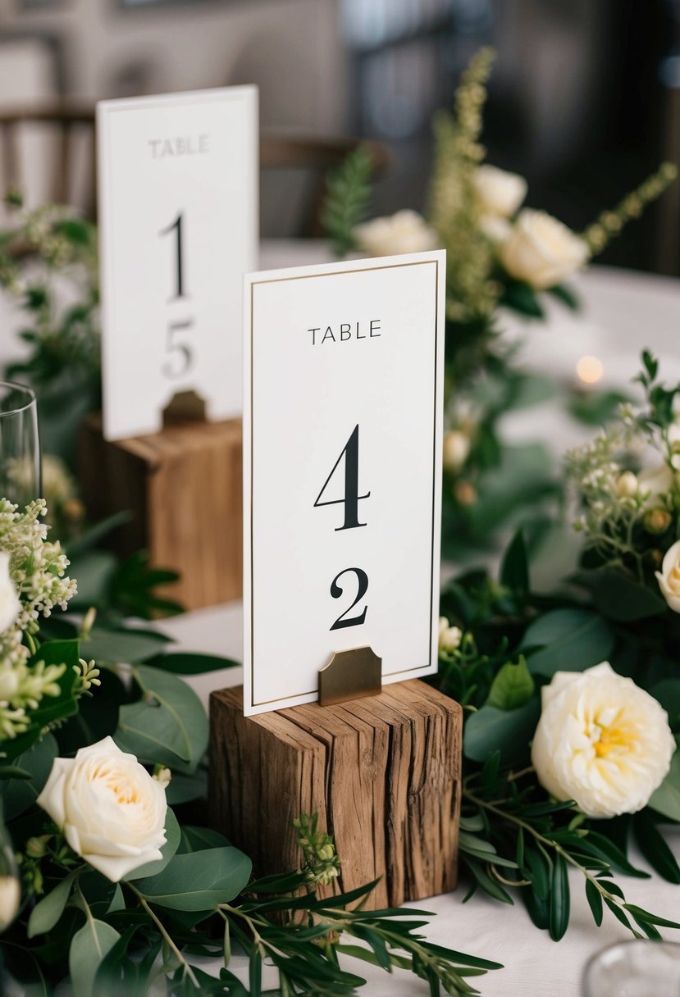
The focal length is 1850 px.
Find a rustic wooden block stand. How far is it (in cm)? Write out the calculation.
Pixel: (345, 785)
Endpoints: (212, 757), (458, 810)
Apparent size = √((458 - 212)² + (810 - 757)²) = 252 px
True size ≈ 11.7 cm
Depth = focal length · true size / apparent size = 1850 · 11.7 / 252 = 85.9 cm
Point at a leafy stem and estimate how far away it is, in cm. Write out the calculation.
Pixel: (542, 841)
Endpoints: (465, 788), (620, 903)
Apparent size = √((620 - 465)² + (903 - 788)²) = 193 px
True size ≈ 9.1 cm
Depth = focal length · true size / apparent size = 1850 · 9.1 / 193 = 87.2 cm
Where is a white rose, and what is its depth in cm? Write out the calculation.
Pixel: (601, 743)
Endpoints: (569, 673), (633, 812)
Apparent size = √((633 - 569)² + (812 - 673)²) = 153 px
True size ≈ 7.2 cm
Depth = focal length · true size / apparent size = 1850 · 7.2 / 153 = 87.1 cm
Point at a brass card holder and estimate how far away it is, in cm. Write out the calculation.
Pixel: (350, 676)
Endpoints: (319, 693), (382, 659)
Apparent size = √((382 - 319)² + (693 - 659)²) = 72 px
True size ≈ 3.4 cm
Depth = focal length · true size / apparent size = 1850 · 3.4 / 72 = 87.4 cm
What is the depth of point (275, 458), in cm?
82.8
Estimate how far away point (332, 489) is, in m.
0.85
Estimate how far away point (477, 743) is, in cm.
89.6
